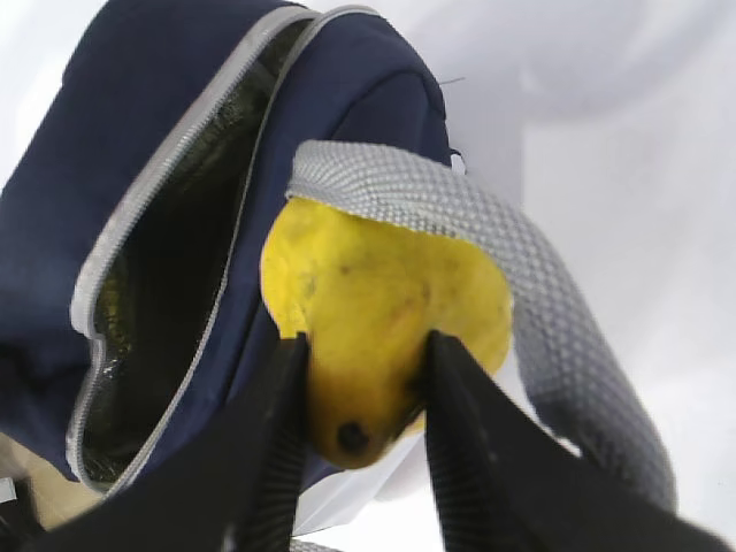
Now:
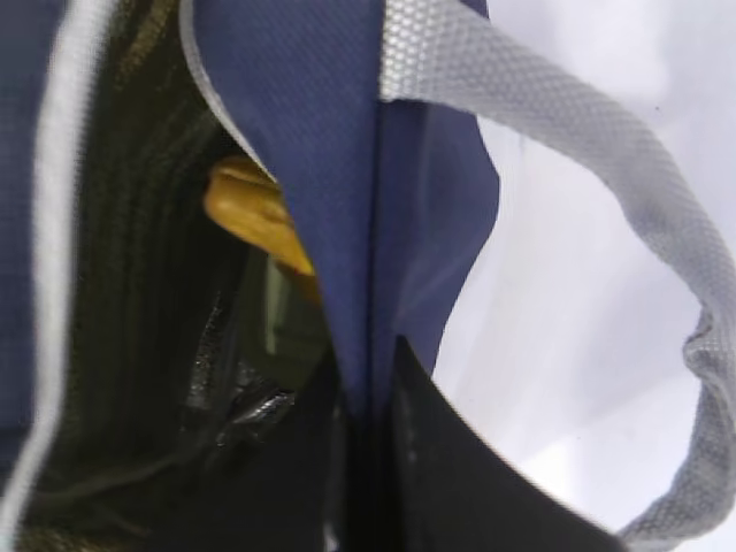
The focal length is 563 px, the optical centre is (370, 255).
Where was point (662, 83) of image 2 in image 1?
out of view
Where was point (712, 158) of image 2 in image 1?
out of view
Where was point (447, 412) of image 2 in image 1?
on the gripper
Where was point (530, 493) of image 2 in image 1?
on the gripper
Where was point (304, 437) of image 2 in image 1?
on the gripper
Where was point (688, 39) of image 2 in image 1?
out of view
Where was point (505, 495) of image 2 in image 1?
on the gripper
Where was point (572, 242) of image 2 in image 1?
[692, 254]
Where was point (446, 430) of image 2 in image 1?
on the gripper
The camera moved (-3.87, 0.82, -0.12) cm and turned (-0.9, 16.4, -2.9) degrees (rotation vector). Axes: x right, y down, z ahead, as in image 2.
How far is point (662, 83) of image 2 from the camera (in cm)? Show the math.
Match in image 1: out of view, so can't triangulate
Depth by eye ≈ 31.0 cm
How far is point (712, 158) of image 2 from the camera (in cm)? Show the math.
Match in image 1: out of view, so can't triangulate
Depth by eye ≈ 30.2 cm
